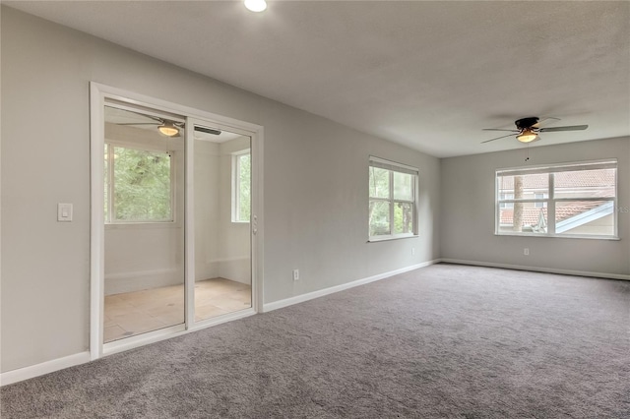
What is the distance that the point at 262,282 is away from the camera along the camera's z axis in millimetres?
3619

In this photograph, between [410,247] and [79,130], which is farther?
[410,247]

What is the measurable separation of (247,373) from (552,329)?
2.90 meters

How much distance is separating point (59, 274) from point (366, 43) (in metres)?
2.87

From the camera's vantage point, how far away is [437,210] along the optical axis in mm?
7383

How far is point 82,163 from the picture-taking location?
238cm

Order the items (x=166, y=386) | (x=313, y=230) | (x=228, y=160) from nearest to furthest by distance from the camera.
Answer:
1. (x=166, y=386)
2. (x=228, y=160)
3. (x=313, y=230)

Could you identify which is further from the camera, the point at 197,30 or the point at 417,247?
the point at 417,247

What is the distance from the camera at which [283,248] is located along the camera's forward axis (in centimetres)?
385

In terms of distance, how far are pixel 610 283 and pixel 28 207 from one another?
741 centimetres

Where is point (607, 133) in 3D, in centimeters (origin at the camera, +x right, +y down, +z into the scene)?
(483, -126, 522)

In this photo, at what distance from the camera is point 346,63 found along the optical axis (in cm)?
284

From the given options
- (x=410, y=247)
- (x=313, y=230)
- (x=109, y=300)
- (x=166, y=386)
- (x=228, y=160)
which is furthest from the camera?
(x=410, y=247)

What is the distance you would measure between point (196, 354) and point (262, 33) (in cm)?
256

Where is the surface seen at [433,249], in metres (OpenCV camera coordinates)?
(2.70, 0.91, 7.19)

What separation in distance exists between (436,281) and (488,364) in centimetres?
296

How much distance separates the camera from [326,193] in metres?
4.49

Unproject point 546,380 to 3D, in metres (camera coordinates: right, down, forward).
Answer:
(1.57, 1.15, 2.14)

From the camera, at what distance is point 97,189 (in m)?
2.44

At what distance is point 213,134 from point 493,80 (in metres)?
2.93

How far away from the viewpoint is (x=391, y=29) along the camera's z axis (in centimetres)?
229

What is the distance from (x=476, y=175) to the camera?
273 inches
